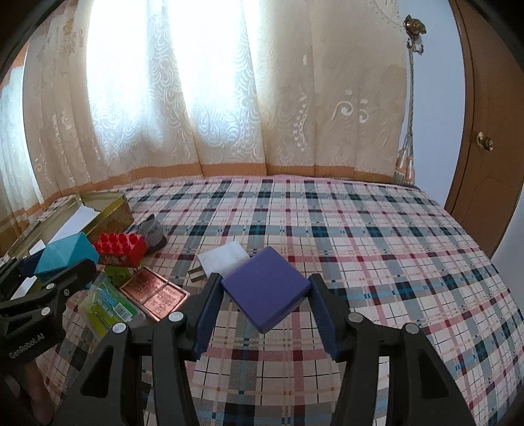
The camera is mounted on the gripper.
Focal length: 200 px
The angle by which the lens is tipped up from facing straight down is 58 deg.
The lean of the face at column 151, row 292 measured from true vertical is 87 deg.
